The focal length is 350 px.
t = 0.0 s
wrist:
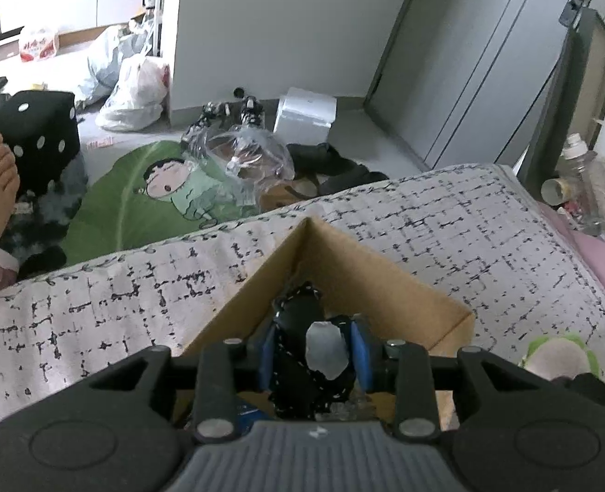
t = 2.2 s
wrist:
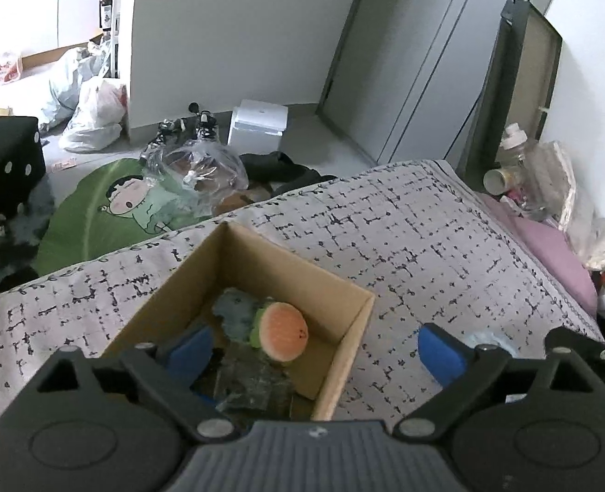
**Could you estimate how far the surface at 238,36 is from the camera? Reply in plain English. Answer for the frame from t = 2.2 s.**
109.1 cm from the camera.

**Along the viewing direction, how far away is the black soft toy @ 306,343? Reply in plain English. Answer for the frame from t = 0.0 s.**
I'd say 13.8 cm.

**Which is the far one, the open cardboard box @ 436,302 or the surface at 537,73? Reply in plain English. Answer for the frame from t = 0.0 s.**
The surface at 537,73 is further away.

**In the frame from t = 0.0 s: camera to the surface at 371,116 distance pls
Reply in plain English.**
About 150.6 cm.

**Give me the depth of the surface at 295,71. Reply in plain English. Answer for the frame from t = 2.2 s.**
I'd estimate 135.9 cm.

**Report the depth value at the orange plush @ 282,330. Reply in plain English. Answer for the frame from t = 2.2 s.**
The orange plush @ 282,330 sits about 29.8 cm away.

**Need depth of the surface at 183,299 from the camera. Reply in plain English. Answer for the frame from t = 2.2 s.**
The camera is 28.4 cm from the surface at 183,299.

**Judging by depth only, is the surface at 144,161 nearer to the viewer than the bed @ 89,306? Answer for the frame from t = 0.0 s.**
No

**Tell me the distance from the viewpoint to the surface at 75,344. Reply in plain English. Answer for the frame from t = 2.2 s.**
I'd say 27.0 cm.

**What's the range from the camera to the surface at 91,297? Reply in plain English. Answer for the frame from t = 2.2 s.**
Maybe 30.3 cm.

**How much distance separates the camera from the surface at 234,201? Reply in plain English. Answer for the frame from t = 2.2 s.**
105.6 cm from the camera.

